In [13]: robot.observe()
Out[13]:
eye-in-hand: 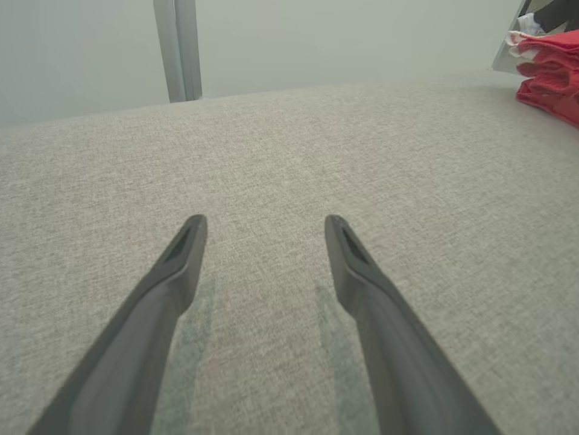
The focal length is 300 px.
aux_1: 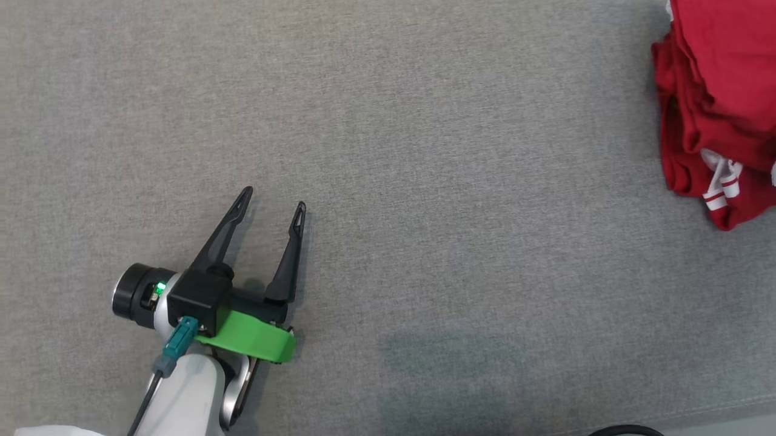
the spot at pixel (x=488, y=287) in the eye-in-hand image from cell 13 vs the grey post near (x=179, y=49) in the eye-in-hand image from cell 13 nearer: the spot at pixel (x=488, y=287) in the eye-in-hand image from cell 13
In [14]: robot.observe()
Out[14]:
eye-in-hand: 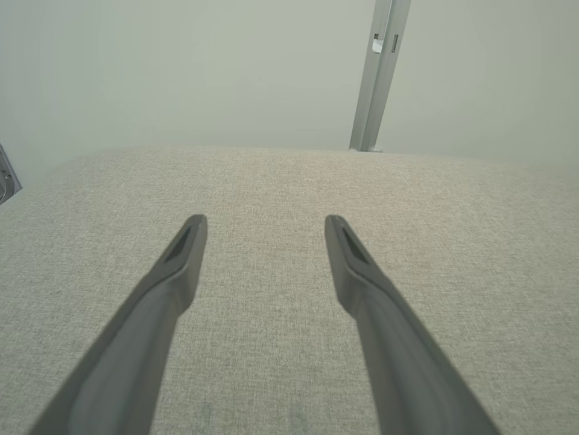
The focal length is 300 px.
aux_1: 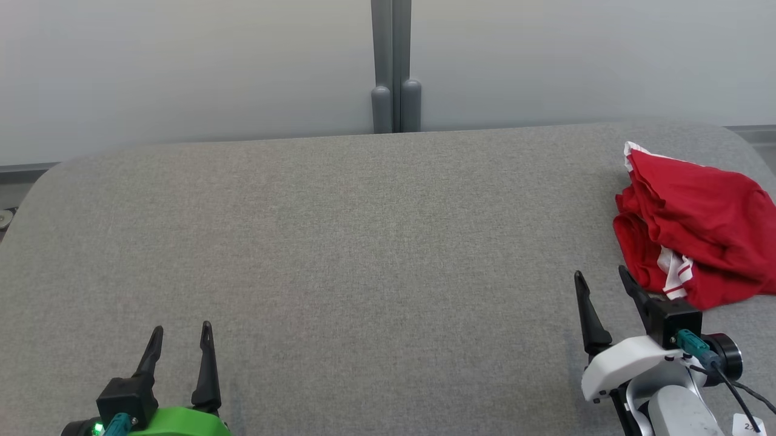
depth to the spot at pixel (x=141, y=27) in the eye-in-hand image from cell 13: 45.5 cm
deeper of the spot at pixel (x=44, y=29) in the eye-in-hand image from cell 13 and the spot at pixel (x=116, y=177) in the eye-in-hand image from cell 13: the spot at pixel (x=44, y=29) in the eye-in-hand image from cell 13
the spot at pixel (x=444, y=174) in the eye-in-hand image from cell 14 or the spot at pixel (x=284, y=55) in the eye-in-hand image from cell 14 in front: the spot at pixel (x=444, y=174) in the eye-in-hand image from cell 14
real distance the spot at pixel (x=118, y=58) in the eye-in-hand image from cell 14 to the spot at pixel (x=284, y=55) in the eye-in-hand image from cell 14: 37.9 cm
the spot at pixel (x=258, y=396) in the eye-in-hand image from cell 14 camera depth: 16.8 cm
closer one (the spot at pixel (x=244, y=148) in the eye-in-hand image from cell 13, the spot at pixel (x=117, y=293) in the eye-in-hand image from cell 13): the spot at pixel (x=117, y=293) in the eye-in-hand image from cell 13
